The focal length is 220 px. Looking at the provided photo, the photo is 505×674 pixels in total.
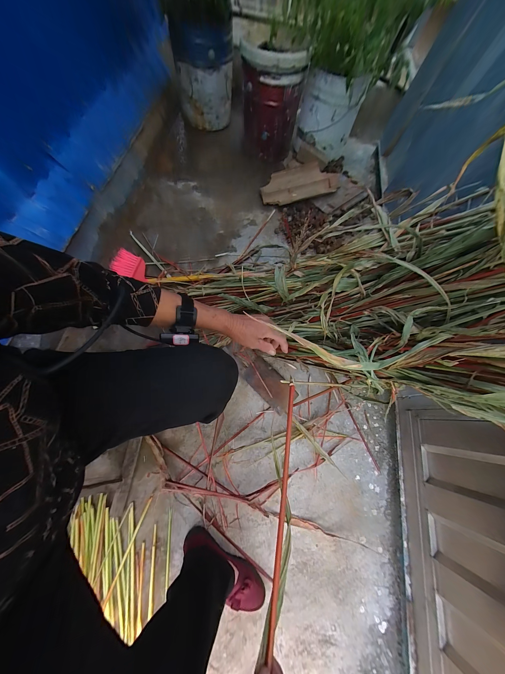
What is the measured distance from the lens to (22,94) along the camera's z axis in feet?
1.840

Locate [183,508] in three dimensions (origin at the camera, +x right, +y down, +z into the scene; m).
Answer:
(-0.204, 0.504, 0.637)

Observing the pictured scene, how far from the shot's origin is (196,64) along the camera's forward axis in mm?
972

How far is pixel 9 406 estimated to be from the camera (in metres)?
0.186

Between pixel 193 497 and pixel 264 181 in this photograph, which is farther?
pixel 264 181

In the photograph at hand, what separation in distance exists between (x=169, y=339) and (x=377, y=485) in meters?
0.751

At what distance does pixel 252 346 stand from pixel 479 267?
1.264ft

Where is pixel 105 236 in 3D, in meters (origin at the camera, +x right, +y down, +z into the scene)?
(-0.582, -0.399, 0.861)

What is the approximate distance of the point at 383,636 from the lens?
553 mm

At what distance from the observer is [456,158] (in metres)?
0.744

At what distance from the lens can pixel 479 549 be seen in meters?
0.454

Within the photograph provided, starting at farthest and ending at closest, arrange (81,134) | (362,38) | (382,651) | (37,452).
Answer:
(362,38), (81,134), (382,651), (37,452)

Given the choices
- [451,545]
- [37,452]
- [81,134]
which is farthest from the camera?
[81,134]

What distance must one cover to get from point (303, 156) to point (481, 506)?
1528 millimetres

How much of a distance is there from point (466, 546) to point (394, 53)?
2.178m

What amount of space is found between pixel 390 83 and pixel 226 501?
7.973 ft

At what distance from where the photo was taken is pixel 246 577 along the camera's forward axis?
1.846ft

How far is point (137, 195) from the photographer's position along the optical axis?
3.005 feet

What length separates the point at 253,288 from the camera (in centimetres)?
69.7

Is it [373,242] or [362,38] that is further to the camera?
[362,38]

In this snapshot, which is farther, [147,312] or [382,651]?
[382,651]

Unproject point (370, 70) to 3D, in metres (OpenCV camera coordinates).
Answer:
(0.490, -1.104, 0.900)

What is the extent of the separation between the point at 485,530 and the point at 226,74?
204.8 cm
